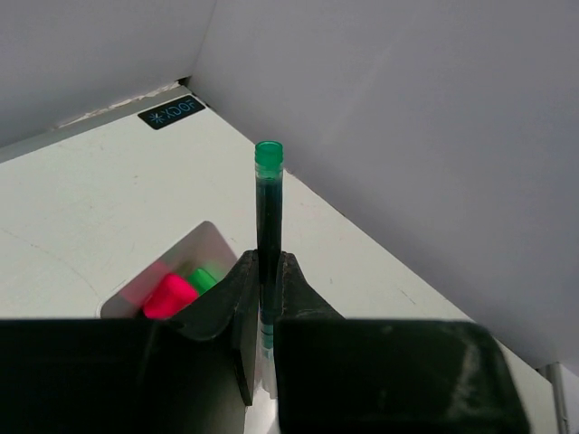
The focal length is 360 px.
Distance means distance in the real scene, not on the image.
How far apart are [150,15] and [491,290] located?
0.607 m

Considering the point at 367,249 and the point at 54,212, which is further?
the point at 367,249

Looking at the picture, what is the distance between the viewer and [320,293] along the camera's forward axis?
1.386ft

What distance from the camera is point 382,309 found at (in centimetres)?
45.3

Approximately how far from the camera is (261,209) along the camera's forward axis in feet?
0.413

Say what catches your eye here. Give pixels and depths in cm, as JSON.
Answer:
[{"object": "highlighter", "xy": [269, 218], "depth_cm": 12.7}]

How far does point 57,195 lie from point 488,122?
48.9 centimetres

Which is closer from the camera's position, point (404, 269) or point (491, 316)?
point (404, 269)

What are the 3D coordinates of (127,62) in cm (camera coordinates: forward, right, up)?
(44.6, -19.7, 20.0)

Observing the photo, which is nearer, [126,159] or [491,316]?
[126,159]

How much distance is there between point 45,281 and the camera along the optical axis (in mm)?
293

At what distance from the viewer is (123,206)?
372 millimetres

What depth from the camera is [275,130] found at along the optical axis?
0.568 m

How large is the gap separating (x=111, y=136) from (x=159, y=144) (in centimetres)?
5.6

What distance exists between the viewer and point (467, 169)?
46.8 cm

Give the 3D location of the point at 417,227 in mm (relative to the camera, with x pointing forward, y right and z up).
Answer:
(542, 206, -11)

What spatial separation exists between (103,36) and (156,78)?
132mm

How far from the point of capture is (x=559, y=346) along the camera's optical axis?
0.539m
